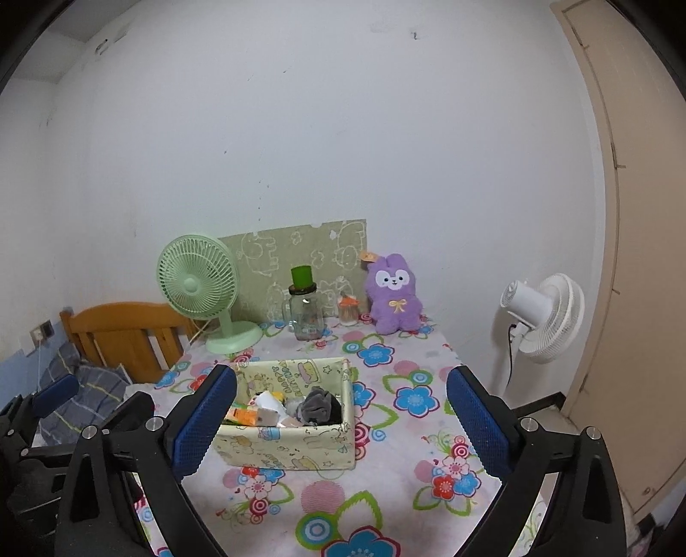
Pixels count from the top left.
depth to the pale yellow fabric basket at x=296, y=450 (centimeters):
28.6
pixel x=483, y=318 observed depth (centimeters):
82.6
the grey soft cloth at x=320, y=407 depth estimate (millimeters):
331
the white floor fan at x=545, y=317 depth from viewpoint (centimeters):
60.2
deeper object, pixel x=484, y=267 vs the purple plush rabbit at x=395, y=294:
pixel x=484, y=267
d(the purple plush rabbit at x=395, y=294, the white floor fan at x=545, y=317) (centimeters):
46.9
